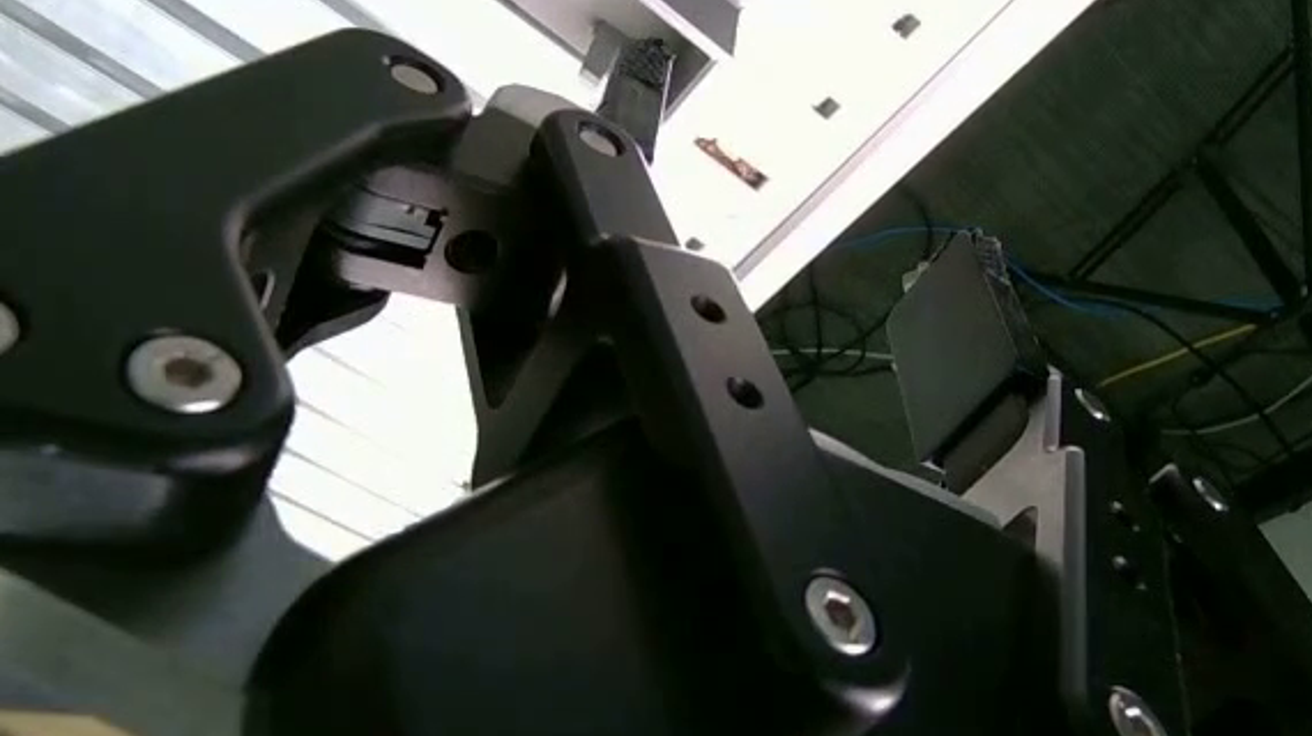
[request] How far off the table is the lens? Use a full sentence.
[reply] The lens's height over the table is 0.309 meters.
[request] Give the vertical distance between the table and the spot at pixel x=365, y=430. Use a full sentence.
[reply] Relative to the table, the height of the spot at pixel x=365, y=430 is 0.000 meters.
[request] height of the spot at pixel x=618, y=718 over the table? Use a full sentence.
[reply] Relative to the table, the height of the spot at pixel x=618, y=718 is 0.278 meters.
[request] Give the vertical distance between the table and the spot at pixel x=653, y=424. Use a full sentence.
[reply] Relative to the table, the height of the spot at pixel x=653, y=424 is 0.250 meters.
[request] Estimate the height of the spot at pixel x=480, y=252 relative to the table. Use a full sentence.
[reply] Measured up from the table, the spot at pixel x=480, y=252 is at 0.220 meters.
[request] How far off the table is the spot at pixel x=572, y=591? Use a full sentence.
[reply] Relative to the table, the height of the spot at pixel x=572, y=591 is 0.269 meters.
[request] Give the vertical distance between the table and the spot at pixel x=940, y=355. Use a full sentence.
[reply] Measured up from the table, the spot at pixel x=940, y=355 is at 0.199 meters.
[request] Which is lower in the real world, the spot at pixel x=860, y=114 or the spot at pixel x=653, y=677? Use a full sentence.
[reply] Of the spot at pixel x=860, y=114 and the spot at pixel x=653, y=677, the spot at pixel x=860, y=114 is lower.
